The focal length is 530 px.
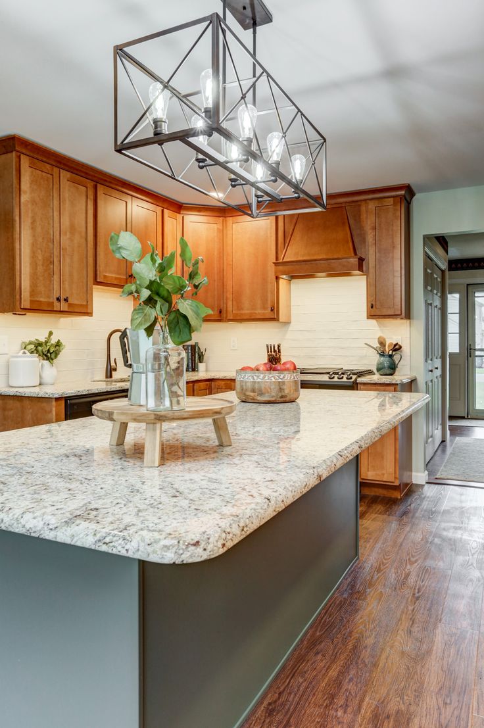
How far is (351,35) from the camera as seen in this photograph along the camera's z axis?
224 cm

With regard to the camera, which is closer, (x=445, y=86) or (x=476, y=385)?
(x=445, y=86)

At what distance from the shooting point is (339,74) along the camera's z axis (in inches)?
101

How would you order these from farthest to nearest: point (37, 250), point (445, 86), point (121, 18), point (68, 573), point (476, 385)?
point (476, 385), point (37, 250), point (445, 86), point (121, 18), point (68, 573)

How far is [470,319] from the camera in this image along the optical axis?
8.28 meters

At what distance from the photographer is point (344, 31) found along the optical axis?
2223mm

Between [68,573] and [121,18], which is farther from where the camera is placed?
[121,18]

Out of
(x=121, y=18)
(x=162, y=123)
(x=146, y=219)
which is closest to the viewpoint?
(x=162, y=123)

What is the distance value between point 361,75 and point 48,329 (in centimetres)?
266

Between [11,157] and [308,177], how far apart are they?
212cm

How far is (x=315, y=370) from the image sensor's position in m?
4.46

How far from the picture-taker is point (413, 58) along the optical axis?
2.41 meters

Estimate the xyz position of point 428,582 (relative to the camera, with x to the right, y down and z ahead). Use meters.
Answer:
(0.92, 1.07, 2.62)

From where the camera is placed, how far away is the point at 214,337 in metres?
5.35

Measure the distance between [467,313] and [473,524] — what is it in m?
5.54

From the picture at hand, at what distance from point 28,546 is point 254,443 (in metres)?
0.64

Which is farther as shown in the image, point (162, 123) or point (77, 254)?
point (77, 254)

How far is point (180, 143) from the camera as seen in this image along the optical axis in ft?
11.2

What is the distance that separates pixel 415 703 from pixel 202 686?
911 mm

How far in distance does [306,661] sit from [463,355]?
719cm

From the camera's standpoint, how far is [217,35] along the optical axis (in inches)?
62.8

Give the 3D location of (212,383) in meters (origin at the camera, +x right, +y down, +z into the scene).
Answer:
(-0.26, 0.17, 4.71)

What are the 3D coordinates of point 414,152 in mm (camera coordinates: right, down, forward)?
(1147, -1403, 3541)
